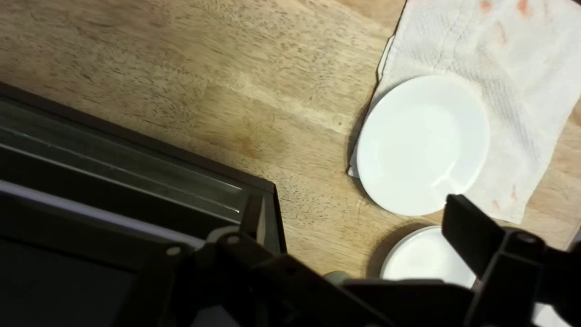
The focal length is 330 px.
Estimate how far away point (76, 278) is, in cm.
17.4
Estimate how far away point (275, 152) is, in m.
0.39
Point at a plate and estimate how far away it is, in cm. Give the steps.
Pixel: (422, 146)
Endpoints: (364, 187), (481, 101)
Size in pixels = sqrt((481 - 364)^2 + (187 - 101)^2) = 145 px
True size ≈ 17.9 cm
Depth = focal length * true size / size in pixels = 330 * 17.9 / 145 = 40.7 cm
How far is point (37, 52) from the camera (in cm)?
32.3
